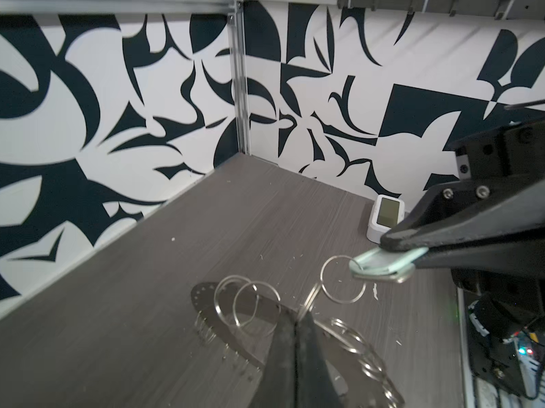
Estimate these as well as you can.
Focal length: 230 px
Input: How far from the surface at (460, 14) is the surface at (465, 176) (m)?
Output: 0.47 metres.
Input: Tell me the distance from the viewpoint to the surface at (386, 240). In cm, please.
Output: 11 centimetres.
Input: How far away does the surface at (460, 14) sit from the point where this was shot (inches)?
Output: 16 inches.
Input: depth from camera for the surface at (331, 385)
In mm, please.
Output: 61 millimetres.
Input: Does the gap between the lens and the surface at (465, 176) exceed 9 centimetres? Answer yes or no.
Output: Yes.
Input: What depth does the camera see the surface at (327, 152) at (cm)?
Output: 74 centimetres.
